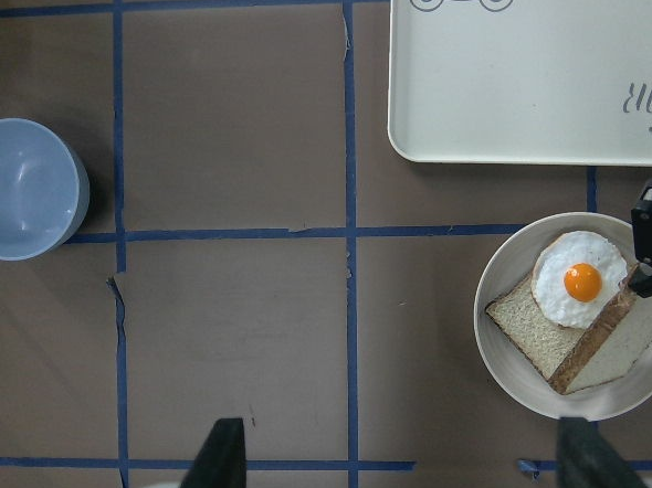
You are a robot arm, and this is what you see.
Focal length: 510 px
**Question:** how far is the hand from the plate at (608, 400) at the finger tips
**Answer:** 416mm

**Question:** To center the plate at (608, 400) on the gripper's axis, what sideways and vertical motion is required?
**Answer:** right 228mm, down 128mm

